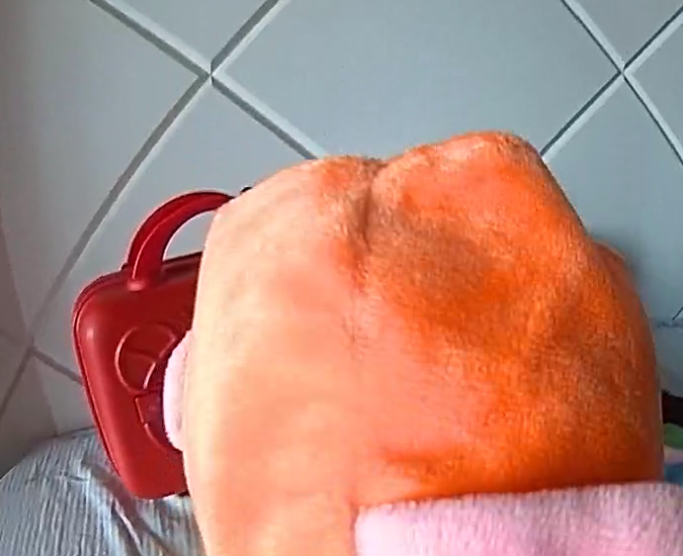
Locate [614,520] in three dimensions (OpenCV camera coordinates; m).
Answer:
(0.033, 0.028, 0.064)

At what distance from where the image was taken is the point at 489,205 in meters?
0.098

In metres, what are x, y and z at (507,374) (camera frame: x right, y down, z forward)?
(0.023, 0.013, 0.080)

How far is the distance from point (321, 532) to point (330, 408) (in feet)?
0.057

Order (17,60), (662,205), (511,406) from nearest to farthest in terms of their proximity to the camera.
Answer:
(511,406) → (17,60) → (662,205)

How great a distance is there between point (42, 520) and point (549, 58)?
35.12 inches

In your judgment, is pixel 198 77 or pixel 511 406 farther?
pixel 198 77

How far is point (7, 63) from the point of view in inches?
26.04

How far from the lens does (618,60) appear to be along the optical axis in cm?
83.8

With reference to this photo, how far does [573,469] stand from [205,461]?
2.19 inches

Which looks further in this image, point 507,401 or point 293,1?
point 293,1

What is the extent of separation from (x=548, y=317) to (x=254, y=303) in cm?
4.4

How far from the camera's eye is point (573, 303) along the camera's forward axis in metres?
0.088

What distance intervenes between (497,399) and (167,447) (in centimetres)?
55.9

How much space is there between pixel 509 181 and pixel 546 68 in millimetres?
823

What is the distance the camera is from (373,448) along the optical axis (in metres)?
0.080

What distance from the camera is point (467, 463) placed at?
0.076m

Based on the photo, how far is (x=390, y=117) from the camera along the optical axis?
0.800m

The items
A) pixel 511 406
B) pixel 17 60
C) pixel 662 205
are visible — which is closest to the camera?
pixel 511 406

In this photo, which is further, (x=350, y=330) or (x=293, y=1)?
(x=293, y=1)

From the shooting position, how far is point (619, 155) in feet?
2.894

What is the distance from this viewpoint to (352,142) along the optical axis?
0.798 meters

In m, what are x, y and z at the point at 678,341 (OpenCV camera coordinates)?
(0.542, 0.080, 0.879)
